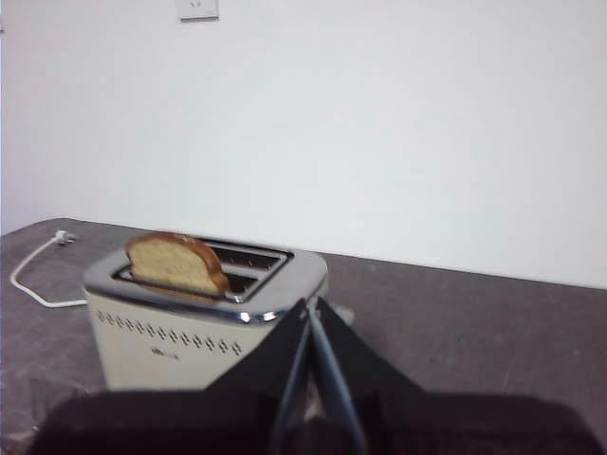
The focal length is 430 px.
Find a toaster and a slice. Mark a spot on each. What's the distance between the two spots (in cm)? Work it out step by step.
Toaster: pixel (163, 336), depth: about 41.1 cm
Slice: pixel (177, 261), depth: about 41.9 cm
Offset across the image: about 7.3 cm
Depth offset = 41.9 - 41.1 = 0.8 cm
Total distance = sqrt(offset across the image^2 + depth offset^2) = sqrt(7.3^2 + 0.8^2) = 7.3 cm
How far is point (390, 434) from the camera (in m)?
0.05
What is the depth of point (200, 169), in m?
0.94
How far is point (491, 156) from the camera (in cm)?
73.8
